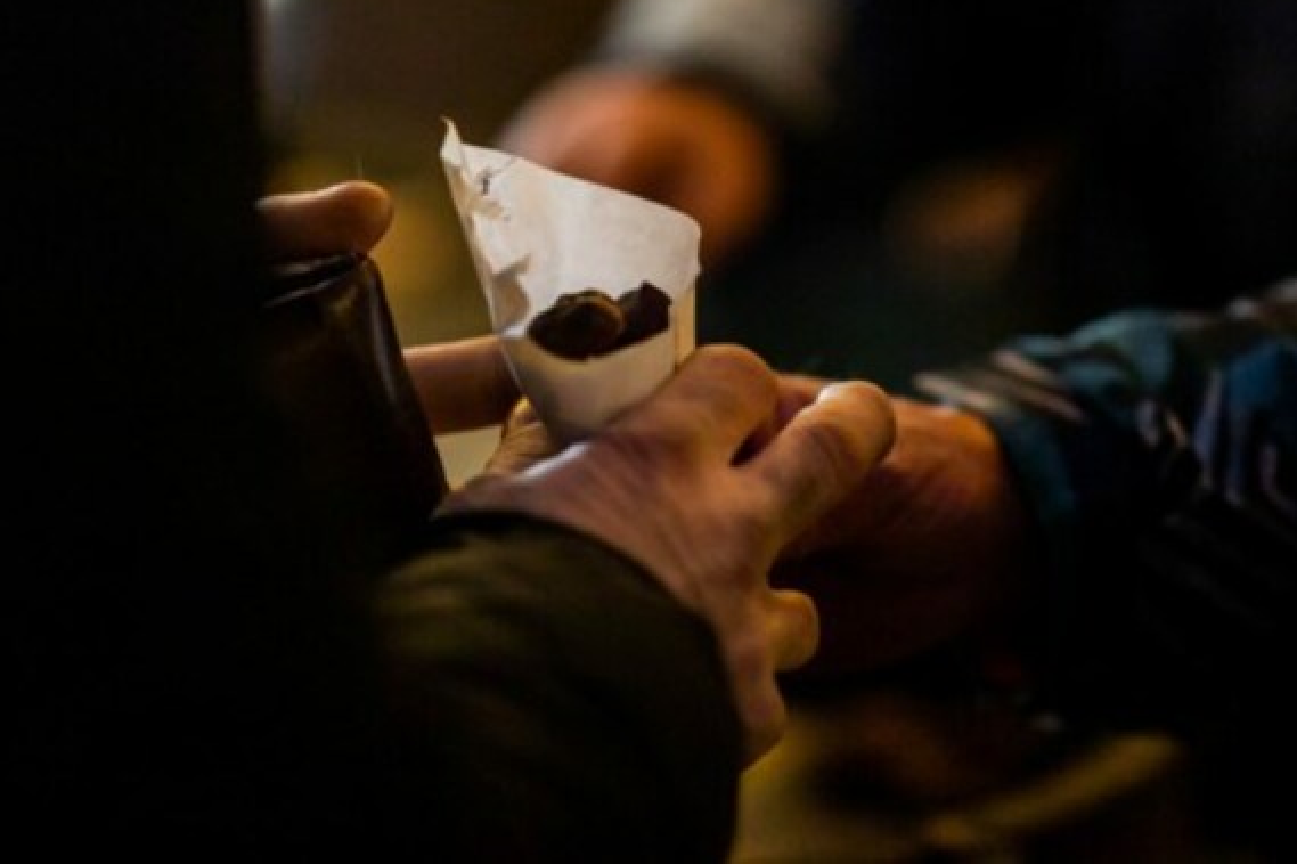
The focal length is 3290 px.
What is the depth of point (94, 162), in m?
0.99
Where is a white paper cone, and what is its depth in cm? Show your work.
Location: (568, 258)
Endpoints: (447, 121), (648, 393)
Size in pixels = √((648 − 447)² + (393 − 121)²) = 338 px
Actual size ≈ 12.5 cm
Distance = focal length × actual size ÷ size in pixels = 3290 × 12.5 ÷ 338 = 121.7 cm
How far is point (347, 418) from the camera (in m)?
1.20
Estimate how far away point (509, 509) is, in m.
1.16
